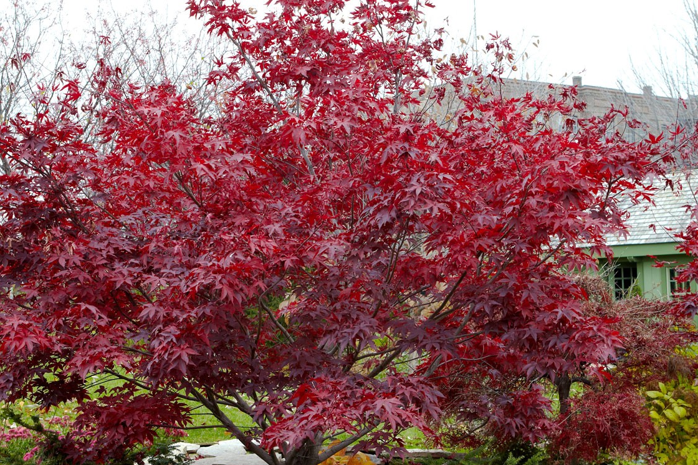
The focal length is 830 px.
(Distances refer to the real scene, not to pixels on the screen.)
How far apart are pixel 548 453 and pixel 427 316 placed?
8.17 ft

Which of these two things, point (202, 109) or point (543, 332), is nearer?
point (543, 332)

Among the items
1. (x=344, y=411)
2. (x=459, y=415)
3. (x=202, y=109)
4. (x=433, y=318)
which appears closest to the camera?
(x=344, y=411)

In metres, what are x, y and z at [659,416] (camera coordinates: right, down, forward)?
(2.06, 1.22, 5.49)

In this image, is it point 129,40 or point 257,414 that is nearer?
point 257,414

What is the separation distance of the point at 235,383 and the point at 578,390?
383 cm

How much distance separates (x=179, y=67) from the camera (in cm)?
1432

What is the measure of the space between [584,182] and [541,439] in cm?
262

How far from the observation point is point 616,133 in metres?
4.62

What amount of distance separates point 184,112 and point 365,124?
950mm

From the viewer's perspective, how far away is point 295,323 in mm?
4641

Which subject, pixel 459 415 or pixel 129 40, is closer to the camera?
pixel 459 415

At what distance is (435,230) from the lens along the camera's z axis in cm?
412

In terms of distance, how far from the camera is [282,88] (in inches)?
196

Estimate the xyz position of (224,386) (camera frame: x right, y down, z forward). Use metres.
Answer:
(-0.67, 0.83, 4.42)

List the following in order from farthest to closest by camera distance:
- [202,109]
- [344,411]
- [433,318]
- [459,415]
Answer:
[202,109] > [459,415] > [433,318] > [344,411]

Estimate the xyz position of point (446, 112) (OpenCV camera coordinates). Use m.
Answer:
(1.20, -1.48, 10.25)

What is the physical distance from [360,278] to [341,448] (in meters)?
1.21

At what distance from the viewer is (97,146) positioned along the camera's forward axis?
12833 millimetres

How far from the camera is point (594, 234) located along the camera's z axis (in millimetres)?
4107

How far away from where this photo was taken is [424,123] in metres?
5.32

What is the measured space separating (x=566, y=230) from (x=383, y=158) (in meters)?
0.91

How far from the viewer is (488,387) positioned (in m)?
5.57
